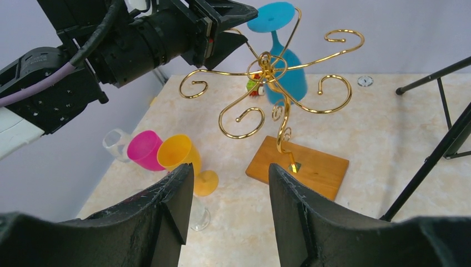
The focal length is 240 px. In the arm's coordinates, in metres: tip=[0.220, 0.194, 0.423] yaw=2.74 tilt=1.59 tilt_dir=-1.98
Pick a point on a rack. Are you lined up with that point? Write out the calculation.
Rack: pixel (267, 60)
Spot straight below the gripper: below the picture
Error right in the picture ≈ 0.030 m
Error up in the picture ≈ 0.209 m
Picture right, in the arm's axes = (cos(yaw), sin(yaw)) = (cos(2.74), sin(2.74)) = (-0.920, 0.391)
Picture up, in the arm's axes = (-sin(yaw), cos(yaw)) = (-0.391, -0.920)
Move = error right × picture right + error up × picture up = 0.030 × (-0.920, 0.391) + 0.209 × (-0.391, -0.920) = (-0.109, -0.181) m
New position = tip + move = (0.220, 0.194) + (-0.109, -0.181) = (0.111, 0.013) m
Length of the move = √((-0.109)² + (-0.181)²) = 0.211 m
Lined up (within 0.02 m)? 0.211 ≥ 0.02, so no
